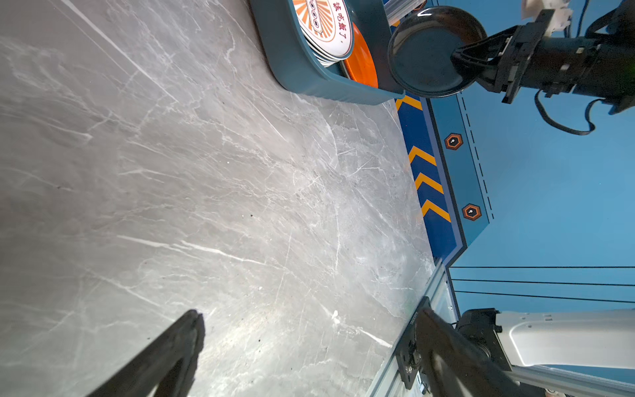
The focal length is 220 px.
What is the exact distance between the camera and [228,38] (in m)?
0.25

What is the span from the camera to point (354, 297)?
0.34 meters

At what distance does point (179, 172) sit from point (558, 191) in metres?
0.78

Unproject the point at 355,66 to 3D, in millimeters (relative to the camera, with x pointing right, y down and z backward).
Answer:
(90, -238, -440)

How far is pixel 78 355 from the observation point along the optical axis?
13.1cm

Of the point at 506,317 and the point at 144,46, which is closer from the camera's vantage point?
the point at 144,46

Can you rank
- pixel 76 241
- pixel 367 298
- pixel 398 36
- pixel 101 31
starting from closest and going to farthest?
1. pixel 76 241
2. pixel 101 31
3. pixel 367 298
4. pixel 398 36

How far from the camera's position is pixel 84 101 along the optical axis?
153mm

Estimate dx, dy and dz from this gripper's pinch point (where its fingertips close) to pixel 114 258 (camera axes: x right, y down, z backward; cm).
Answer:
(-13.1, -1.1, -5.6)

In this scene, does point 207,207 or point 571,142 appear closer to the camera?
point 207,207

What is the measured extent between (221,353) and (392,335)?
0.33 m

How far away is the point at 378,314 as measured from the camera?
37.5 cm

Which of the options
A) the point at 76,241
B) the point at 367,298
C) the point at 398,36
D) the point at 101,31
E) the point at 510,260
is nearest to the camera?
the point at 76,241

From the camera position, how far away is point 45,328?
124 millimetres

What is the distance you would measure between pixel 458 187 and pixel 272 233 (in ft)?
2.07

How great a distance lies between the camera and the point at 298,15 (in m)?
0.29

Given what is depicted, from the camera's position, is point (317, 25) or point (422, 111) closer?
point (317, 25)

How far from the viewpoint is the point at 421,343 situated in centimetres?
9.4

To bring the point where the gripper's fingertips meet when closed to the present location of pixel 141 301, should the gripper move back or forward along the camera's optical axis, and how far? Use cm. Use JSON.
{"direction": "forward", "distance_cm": 6.2}

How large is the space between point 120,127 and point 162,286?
0.376 ft

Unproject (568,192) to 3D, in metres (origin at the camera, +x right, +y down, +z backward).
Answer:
(0.607, -0.006, -0.520)

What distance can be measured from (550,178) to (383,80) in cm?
46.5

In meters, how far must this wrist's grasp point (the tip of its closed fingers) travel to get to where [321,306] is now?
0.21

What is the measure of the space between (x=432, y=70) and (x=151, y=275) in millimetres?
469

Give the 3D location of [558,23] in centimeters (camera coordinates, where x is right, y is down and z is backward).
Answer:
(32.2, -20.6, -28.7)

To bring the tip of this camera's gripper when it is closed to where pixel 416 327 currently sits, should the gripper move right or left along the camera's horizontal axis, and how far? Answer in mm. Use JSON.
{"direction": "right", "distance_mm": 48}

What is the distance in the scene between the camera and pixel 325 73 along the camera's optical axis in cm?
25.3
